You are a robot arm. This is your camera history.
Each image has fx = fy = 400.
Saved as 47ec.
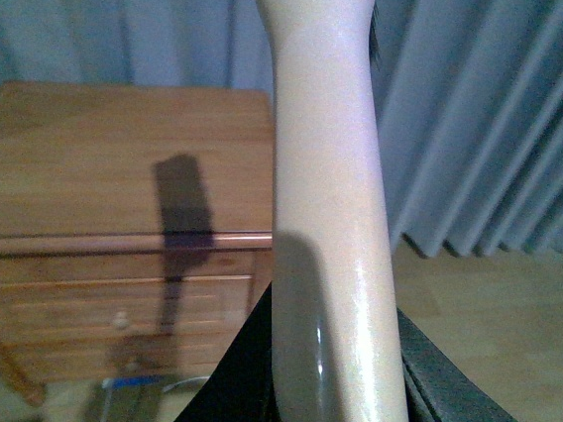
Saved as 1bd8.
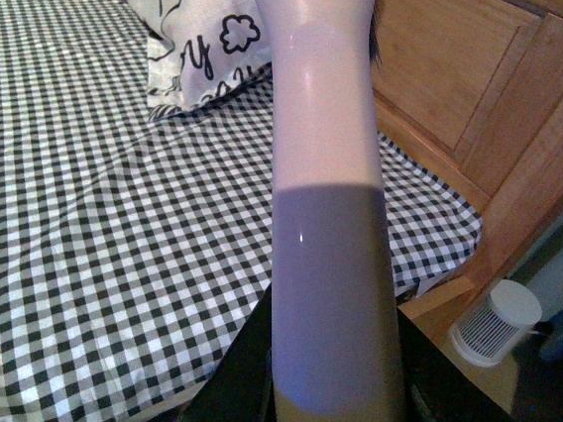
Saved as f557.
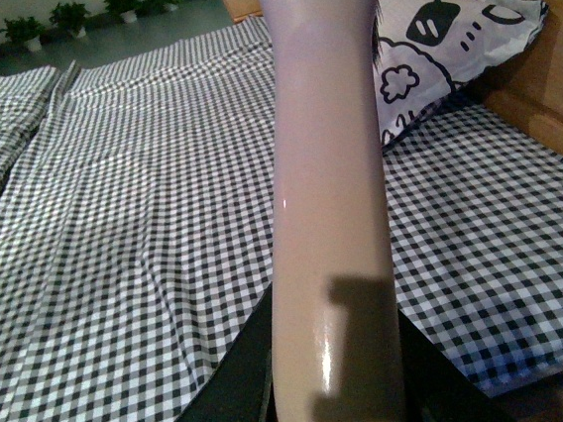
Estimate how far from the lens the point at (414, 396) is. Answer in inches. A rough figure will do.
Estimated at 3 in.
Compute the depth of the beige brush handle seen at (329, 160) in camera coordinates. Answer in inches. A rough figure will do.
It's 3 in away.
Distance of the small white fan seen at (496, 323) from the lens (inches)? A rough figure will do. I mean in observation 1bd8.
I'd say 31 in.
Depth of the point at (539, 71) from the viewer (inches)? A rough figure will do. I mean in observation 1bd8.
About 18 in from the camera.
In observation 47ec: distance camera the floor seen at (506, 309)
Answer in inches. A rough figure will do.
Close to 38 in.
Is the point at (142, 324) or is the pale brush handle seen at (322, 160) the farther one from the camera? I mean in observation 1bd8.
The point at (142, 324) is further away.
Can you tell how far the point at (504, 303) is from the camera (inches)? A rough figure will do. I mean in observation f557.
Approximately 18 in.
